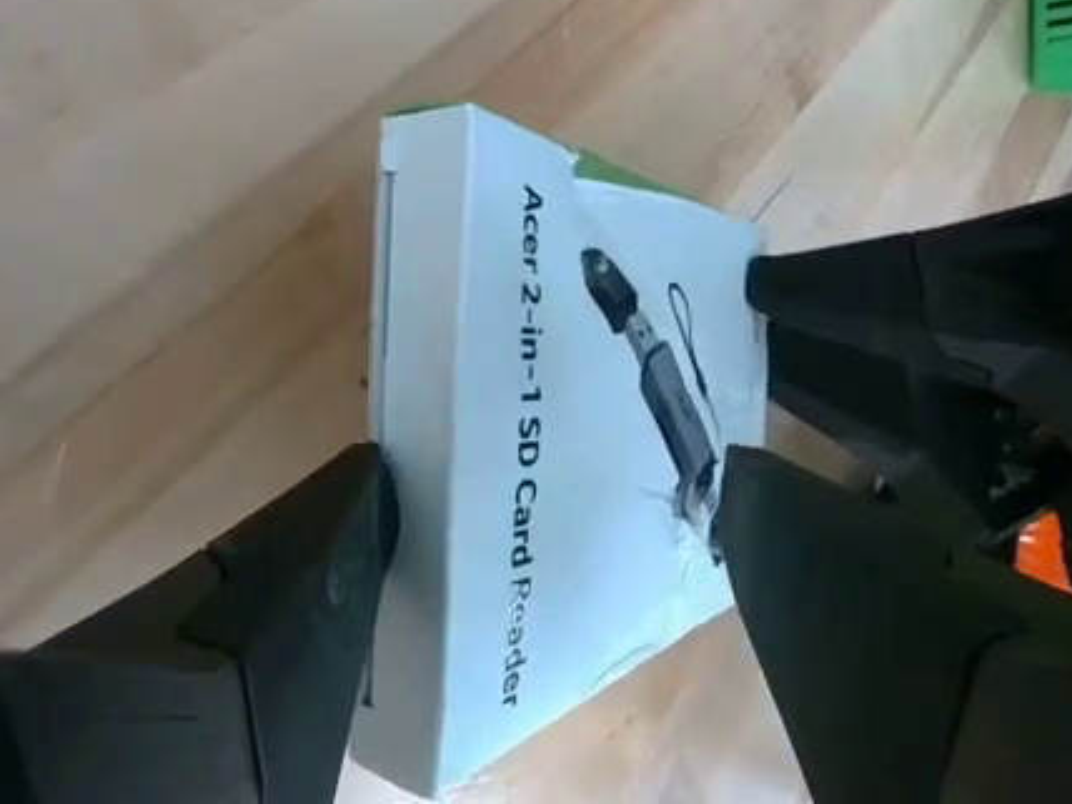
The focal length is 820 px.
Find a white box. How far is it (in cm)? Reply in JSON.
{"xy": [557, 574], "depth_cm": 11.3}
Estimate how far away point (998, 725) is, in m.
0.057
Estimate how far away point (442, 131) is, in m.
0.095
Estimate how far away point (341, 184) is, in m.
0.133
